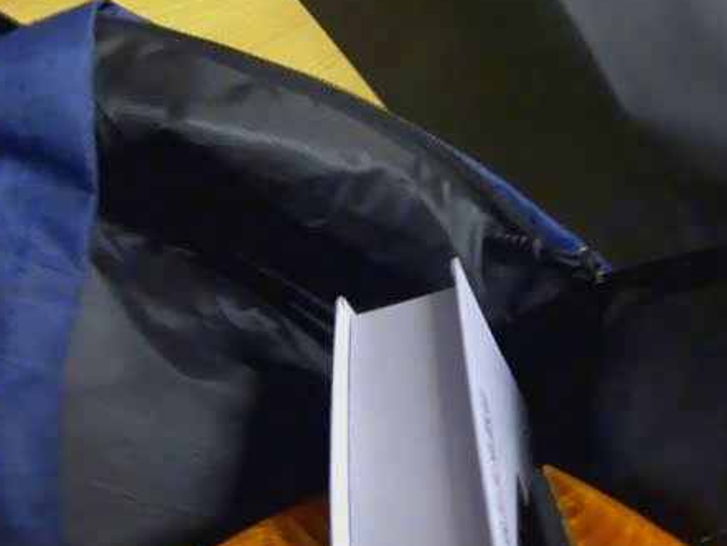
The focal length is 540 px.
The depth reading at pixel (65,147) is 0.103 meters.
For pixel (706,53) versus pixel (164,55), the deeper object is pixel (706,53).
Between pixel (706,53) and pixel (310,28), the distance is 0.338 meters.
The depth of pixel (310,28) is 0.385 meters.
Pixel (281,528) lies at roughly 0.106 meters from the camera.
